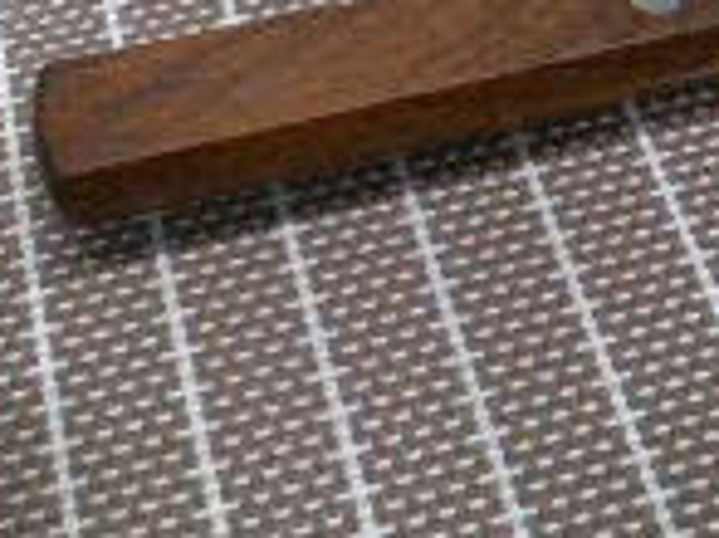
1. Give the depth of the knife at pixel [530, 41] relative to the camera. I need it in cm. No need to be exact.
Approx. 11 cm
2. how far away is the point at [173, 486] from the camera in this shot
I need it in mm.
Approx. 96 mm
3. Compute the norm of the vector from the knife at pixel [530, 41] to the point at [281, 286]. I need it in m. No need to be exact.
Approx. 0.03 m
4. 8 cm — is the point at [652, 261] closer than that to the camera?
Nope
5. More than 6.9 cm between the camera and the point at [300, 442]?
Yep
